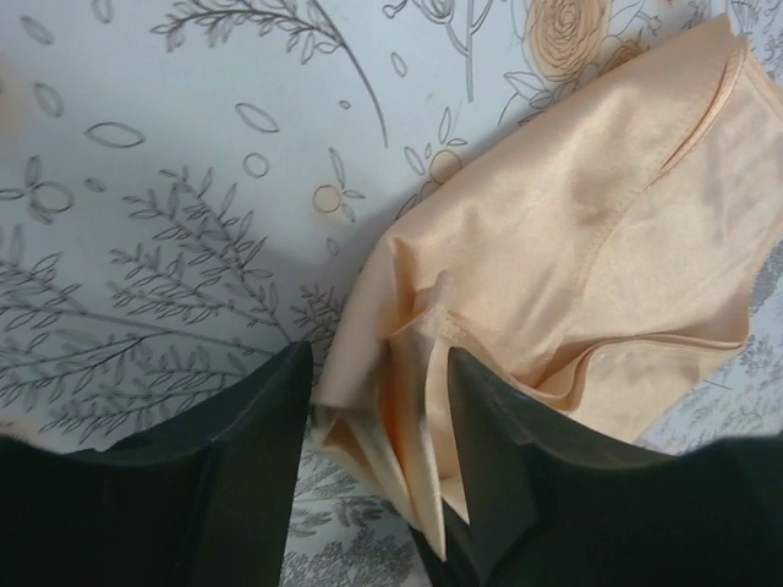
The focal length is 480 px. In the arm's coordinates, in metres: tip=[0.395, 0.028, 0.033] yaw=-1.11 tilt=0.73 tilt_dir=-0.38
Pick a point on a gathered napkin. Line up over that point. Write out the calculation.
Gathered napkin: pixel (591, 256)
Where the gripper would land: (377, 355)
Error right in the picture ≈ 0.106 m
Error up in the picture ≈ 0.012 m
Picture right, in the arm's axes = (cos(yaw), sin(yaw)) = (cos(-1.11), sin(-1.11)) = (0.445, -0.896)
Picture up, in the arm's axes = (-sin(yaw), cos(yaw)) = (0.896, 0.445)
Move = error right * picture right + error up * picture up = 0.106 * (0.445, -0.896) + 0.012 * (0.896, 0.445) = (0.058, -0.090) m
Goal = tip + move = (0.395, 0.028) + (0.058, -0.090) = (0.453, -0.062) m
Length of the move = sqrt(0.058^2 + (-0.090)^2) = 0.107 m
Lined up already (within 0.02 m)? 0.107 >= 0.02, so no
